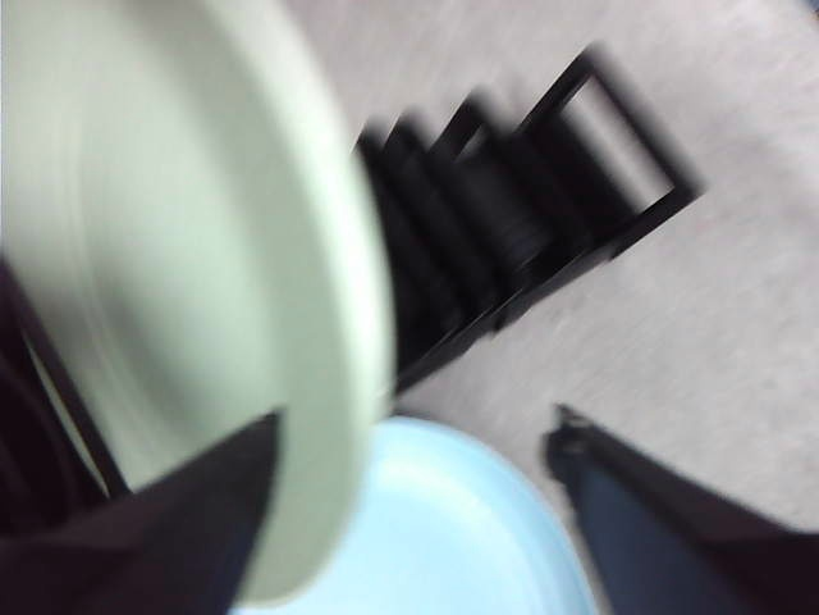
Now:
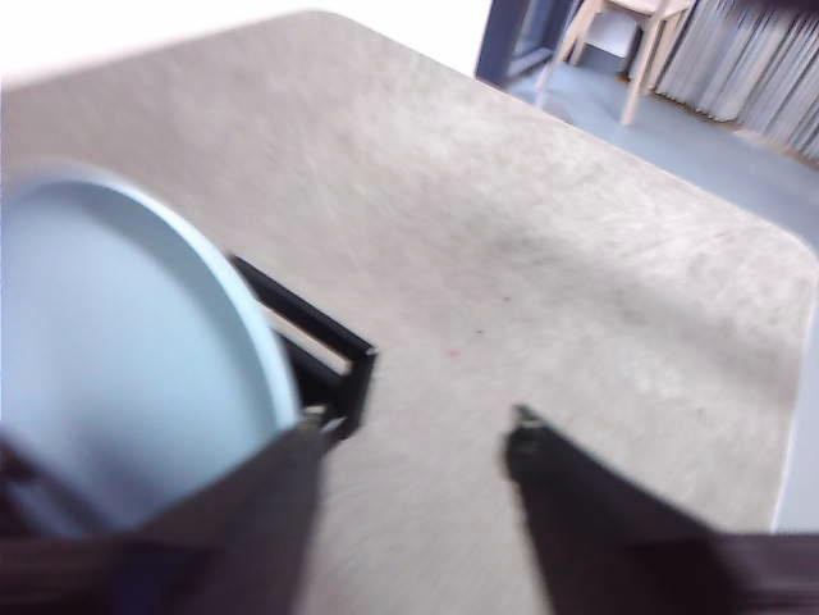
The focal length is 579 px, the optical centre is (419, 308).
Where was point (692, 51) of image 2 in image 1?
out of view
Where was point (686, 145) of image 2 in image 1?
out of view
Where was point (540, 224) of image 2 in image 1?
[777, 144]
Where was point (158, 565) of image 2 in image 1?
on the gripper
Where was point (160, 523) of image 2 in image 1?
on the gripper
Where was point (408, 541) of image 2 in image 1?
[637, 368]
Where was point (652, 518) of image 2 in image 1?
on the gripper
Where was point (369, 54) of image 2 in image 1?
out of view
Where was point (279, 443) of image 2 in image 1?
on the gripper
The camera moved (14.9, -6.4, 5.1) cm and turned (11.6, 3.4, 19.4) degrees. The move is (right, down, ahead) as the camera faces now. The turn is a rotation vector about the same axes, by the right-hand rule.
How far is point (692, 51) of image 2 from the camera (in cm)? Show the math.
Match in image 1: out of view, so can't triangulate
Depth by eye ≈ 267.9 cm
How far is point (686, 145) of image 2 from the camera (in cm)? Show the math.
Match in image 1: out of view, so can't triangulate
Depth by eye ≈ 249.2 cm
